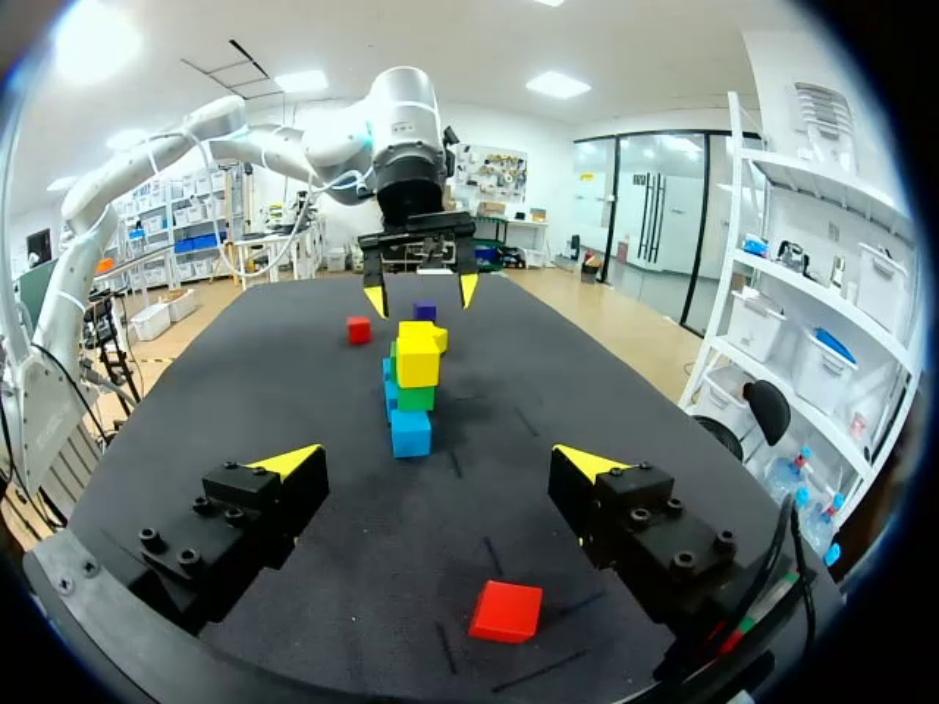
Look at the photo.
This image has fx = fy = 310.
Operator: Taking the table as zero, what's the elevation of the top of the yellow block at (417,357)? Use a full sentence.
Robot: The top of the yellow block at (417,357) is 8.9 centimeters above the table.
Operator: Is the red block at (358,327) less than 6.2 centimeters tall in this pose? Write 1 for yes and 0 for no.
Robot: 1
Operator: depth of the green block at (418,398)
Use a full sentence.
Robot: The estimated depth of the green block at (418,398) from the camera is 24.9 centimeters.
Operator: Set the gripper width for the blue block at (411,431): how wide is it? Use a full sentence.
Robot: In reality, the blue block at (411,431) is 3.0 centimeters wide.
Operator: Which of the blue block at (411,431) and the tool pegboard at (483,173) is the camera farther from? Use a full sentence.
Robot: Of the blue block at (411,431) and the tool pegboard at (483,173), the one sitting further away is the tool pegboard.
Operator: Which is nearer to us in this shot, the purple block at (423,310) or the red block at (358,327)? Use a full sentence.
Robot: Of the purple block at (423,310) and the red block at (358,327), the one in front from the camera's view is the red block.
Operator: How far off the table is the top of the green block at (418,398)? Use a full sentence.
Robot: Measured up from the table, the highest point of the green block at (418,398) is at 4.7 centimeters.
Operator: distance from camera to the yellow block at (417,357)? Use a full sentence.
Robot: The yellow block at (417,357) lies at roughly 22.7 centimeters from the camera.
